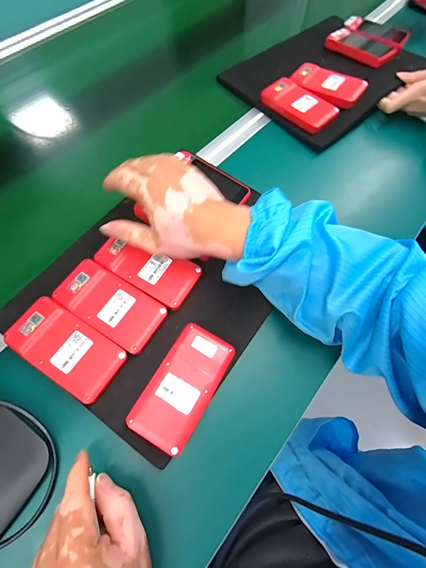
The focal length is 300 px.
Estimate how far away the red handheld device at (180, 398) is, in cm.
31.2
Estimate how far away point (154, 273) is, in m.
0.351
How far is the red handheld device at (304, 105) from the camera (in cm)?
49.8
